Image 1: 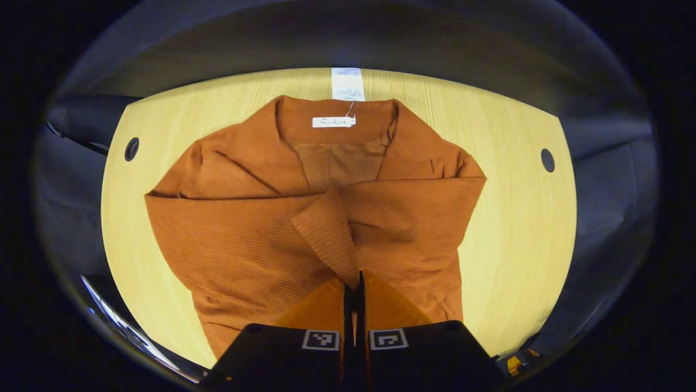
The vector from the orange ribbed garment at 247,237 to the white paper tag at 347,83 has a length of 28 cm.
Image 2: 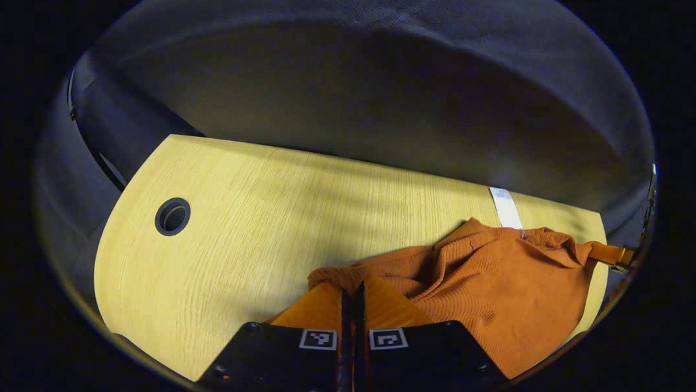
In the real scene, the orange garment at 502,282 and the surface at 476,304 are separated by 5 cm, point to point.
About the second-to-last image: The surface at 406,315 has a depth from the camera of 9 cm.
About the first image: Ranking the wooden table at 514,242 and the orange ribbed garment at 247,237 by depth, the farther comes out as the wooden table.
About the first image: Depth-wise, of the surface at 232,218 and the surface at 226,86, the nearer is the surface at 232,218.
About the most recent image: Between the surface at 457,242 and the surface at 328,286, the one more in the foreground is the surface at 328,286.
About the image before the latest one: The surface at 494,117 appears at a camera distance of 29 cm.
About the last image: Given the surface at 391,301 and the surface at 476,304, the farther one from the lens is the surface at 476,304.
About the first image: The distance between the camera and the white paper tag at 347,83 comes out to 27 cm.
